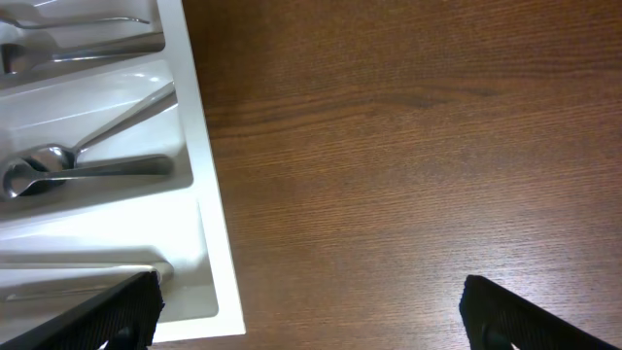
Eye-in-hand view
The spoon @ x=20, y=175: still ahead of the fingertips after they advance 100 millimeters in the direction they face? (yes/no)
Yes.

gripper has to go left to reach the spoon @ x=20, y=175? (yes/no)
Yes.

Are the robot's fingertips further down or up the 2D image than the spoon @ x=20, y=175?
Down.

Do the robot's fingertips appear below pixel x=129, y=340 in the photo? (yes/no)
No.

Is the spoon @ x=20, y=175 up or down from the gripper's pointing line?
Down.

